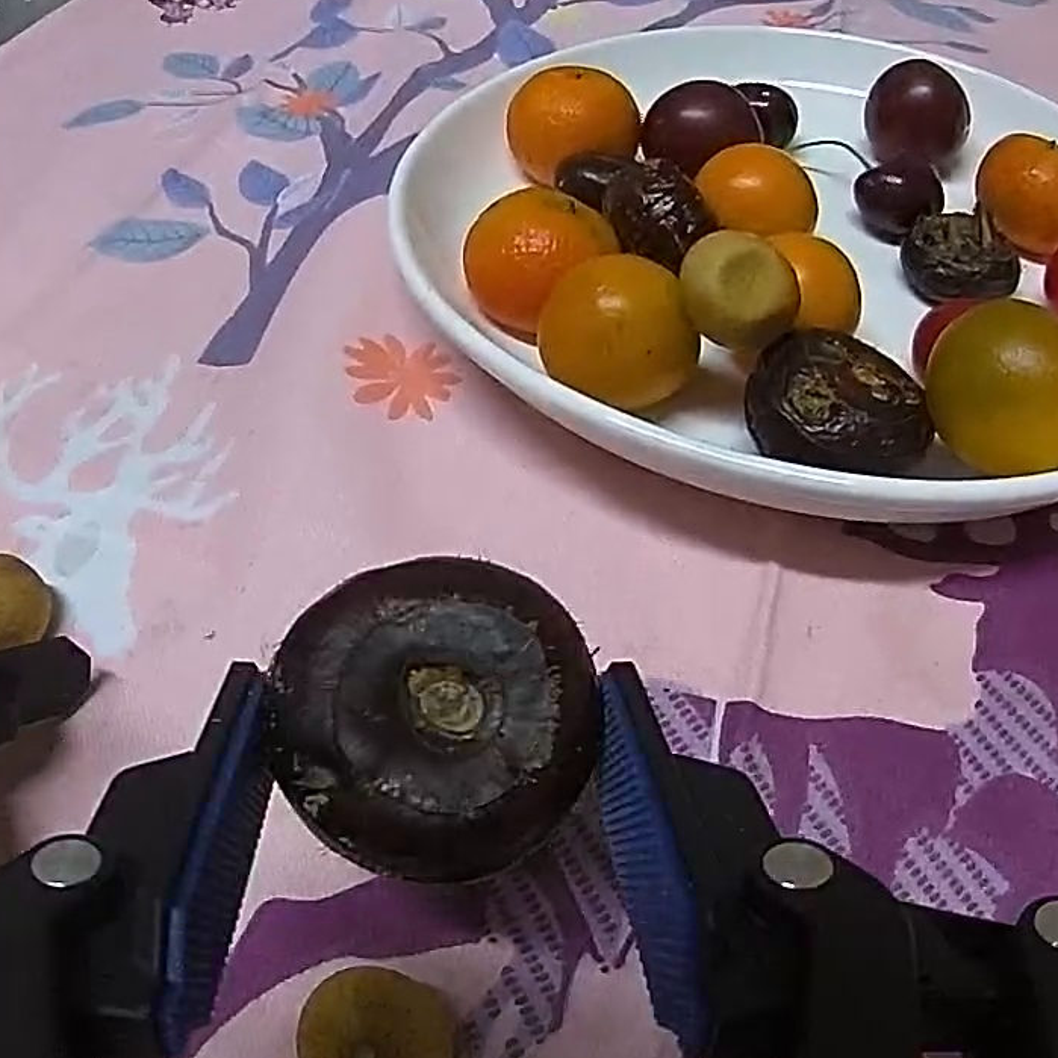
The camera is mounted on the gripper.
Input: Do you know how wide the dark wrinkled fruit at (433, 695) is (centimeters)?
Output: 4.1cm
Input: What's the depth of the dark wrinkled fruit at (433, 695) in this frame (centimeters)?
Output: 11.1cm
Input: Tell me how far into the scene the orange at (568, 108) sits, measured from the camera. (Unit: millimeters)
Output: 284mm
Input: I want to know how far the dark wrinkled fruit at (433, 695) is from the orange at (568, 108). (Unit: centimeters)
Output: 22.7cm
